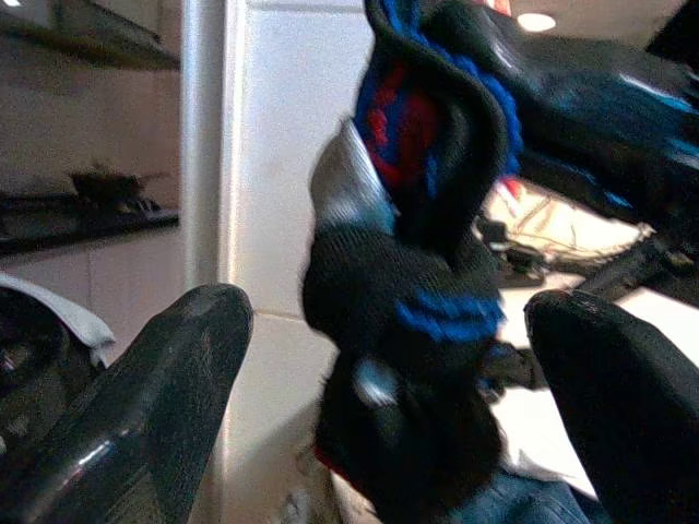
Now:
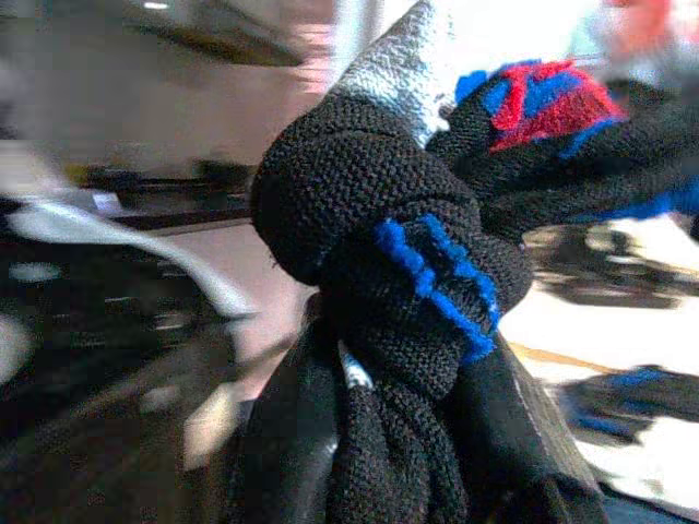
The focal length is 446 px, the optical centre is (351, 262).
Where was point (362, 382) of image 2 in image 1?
moved
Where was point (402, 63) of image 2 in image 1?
moved
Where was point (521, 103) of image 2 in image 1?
moved
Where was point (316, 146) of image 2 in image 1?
on the gripper
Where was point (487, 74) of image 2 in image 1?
moved
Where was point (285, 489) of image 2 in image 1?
on the gripper
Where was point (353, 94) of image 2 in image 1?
moved
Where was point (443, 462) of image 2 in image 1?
on the gripper
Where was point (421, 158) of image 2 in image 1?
on the gripper
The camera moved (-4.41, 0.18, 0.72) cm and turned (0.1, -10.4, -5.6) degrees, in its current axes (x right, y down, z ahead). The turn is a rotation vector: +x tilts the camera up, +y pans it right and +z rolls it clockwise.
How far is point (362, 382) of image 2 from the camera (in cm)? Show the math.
In image 1: it moved, so can't triangulate
Depth by eye: about 6.2 cm
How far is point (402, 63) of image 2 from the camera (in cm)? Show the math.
In image 1: it moved, so can't triangulate
Depth by eye: about 7.5 cm
